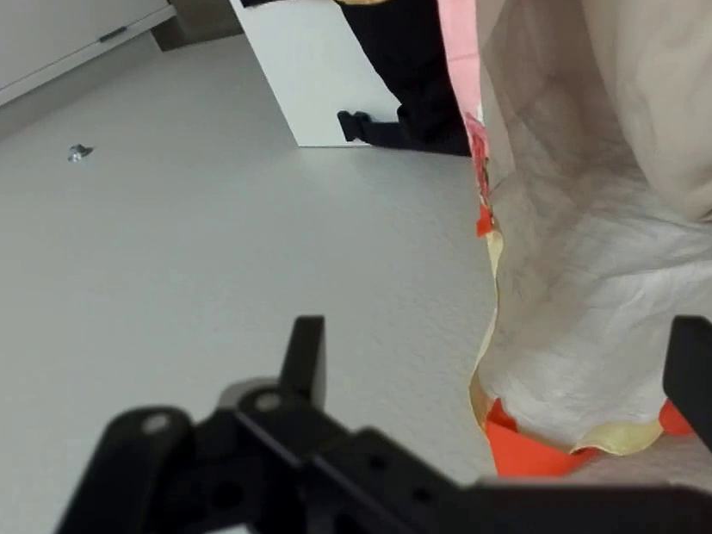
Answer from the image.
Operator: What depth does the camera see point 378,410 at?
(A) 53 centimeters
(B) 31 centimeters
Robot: (A)
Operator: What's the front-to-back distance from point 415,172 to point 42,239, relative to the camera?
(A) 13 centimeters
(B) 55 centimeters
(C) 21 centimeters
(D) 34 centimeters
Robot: (D)
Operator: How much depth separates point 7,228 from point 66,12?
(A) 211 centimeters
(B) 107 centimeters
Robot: (B)
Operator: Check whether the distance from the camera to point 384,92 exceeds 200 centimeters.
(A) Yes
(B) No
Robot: (B)
